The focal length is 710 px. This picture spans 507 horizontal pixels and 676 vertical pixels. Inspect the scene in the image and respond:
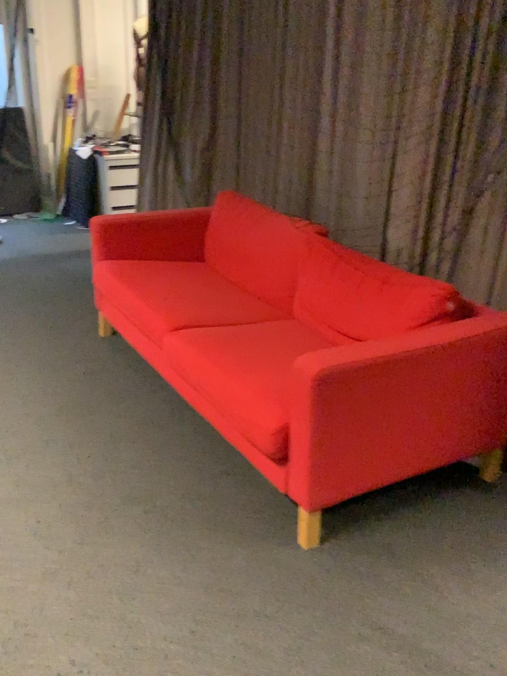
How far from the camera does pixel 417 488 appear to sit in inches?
99.9

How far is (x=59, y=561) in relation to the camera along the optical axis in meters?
2.15

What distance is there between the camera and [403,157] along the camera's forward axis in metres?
2.98

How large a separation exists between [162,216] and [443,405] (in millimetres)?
2023

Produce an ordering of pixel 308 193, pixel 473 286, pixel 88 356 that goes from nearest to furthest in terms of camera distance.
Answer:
pixel 473 286, pixel 88 356, pixel 308 193

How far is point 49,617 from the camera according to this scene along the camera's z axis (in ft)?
6.37

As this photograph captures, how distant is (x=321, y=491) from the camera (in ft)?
7.02

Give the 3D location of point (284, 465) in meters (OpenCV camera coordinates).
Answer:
(0.10, 0.40, 2.21)

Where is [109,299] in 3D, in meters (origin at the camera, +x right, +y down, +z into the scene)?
(-0.72, -0.19, 3.55)

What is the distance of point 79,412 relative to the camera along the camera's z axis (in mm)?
3016

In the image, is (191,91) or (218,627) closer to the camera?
(218,627)

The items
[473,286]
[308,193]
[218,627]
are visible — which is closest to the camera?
[218,627]

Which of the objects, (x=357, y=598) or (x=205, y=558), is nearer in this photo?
(x=357, y=598)

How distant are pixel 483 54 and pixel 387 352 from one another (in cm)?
127

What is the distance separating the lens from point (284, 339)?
2.76 m

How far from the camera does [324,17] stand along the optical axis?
3.45 m

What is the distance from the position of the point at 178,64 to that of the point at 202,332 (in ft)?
8.34

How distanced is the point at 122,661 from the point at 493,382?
1.44 metres

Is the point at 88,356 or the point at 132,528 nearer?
the point at 132,528

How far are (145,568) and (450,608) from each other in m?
0.90

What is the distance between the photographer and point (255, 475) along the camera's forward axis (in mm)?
2628

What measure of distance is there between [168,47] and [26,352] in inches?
91.0

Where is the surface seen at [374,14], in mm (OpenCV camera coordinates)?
(530, -1418, 3091)
